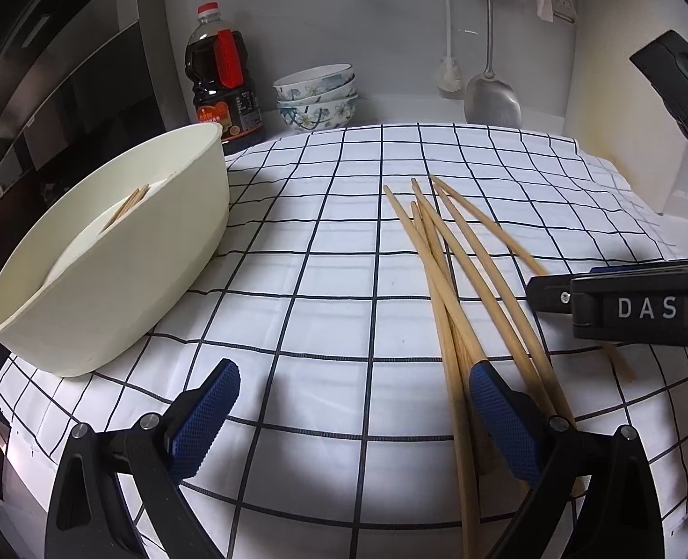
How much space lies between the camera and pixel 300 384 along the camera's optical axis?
4.99 inches

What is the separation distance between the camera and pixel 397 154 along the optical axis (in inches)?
11.65

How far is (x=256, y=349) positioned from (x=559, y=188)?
31.7 cm

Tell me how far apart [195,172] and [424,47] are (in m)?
0.418

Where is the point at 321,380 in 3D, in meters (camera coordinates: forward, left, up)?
(0.128, 0.011, -0.047)

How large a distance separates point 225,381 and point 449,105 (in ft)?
1.623

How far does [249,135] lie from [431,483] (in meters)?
0.450

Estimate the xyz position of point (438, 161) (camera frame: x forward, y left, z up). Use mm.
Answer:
(279, -101, 128)

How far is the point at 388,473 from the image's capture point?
0.094 meters

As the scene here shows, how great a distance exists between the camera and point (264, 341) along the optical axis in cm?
14.5

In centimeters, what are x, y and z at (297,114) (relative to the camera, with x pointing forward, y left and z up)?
(33.3, 6.4, 21.9)

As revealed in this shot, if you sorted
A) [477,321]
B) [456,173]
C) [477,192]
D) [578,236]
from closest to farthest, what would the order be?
[477,321], [578,236], [477,192], [456,173]

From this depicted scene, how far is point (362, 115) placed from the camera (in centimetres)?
42.2

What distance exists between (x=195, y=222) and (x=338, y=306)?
102mm

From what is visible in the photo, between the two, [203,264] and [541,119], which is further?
[541,119]

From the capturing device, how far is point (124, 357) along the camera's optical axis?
0.140 m

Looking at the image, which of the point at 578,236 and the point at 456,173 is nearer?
the point at 578,236

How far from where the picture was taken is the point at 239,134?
14.36 inches

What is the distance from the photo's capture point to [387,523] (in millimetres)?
78

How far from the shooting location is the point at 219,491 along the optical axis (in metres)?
0.088

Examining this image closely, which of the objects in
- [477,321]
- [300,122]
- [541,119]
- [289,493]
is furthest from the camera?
[541,119]

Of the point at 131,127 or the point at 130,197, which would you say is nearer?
the point at 130,197
